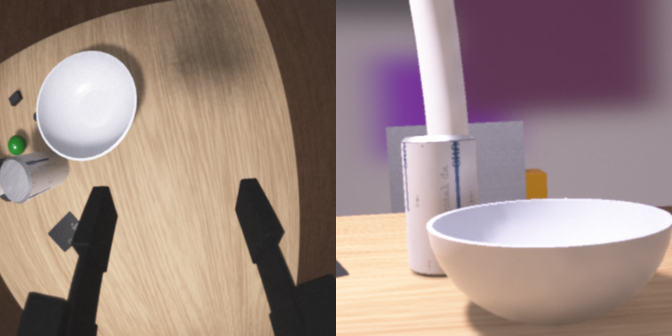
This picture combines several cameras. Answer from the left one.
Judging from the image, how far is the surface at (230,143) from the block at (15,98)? about 420 millimetres
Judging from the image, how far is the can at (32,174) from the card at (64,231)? about 179 millimetres
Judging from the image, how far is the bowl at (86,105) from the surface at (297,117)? about 1252 millimetres
